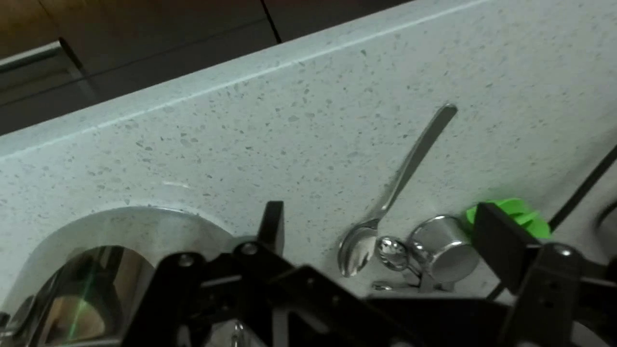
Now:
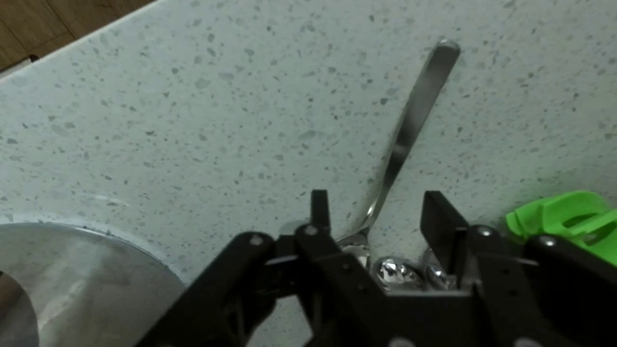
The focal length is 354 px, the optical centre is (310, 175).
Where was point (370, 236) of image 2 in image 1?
[379, 222]
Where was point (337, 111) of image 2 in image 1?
[375, 141]
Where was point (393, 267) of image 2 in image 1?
[389, 243]
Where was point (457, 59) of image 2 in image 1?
[454, 115]
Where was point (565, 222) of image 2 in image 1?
hidden
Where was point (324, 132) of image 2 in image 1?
[363, 153]
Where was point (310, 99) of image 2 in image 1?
[360, 132]
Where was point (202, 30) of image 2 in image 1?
[302, 86]
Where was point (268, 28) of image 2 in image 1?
[344, 88]
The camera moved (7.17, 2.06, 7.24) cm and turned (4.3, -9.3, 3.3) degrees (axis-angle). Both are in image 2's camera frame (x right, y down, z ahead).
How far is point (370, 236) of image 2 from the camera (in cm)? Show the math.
In image 1: (379, 222)
Lens distortion: small
Without the rotation = (379, 222) rotated by (-4.3, 9.3, -3.3) degrees = (446, 246)
Disparity in x = 446 − 370 = 76 px
Pixels from centre = 446 − 310 = 136 px
Depth = (focal length × move right − pixels from centre × move ahead) ÷ disparity = (354 × 7.17 − 136 × 7.24) ÷ 76 = (2538.18 − 984.64) ÷ 76 = 1553.54 ÷ 76 = 20.4 cm
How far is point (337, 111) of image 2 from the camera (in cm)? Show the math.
In image 1: (375, 141)
Lens distortion: small
Without the rotation = (375, 141) rotated by (-4.3, 9.3, -3.3) degrees = (435, 161)
Disparity in x = 435 − 337 = 98 px
Pixels from centre = 435 − 310 = 125 px
Depth = (focal length × move right − pixels from centre × move ahead) ÷ disparity = (354 × 7.17 − 125 × 7.24) ÷ 98 = (2538.18 − 905) ÷ 98 = 1633.18 ÷ 98 = 16.7 cm
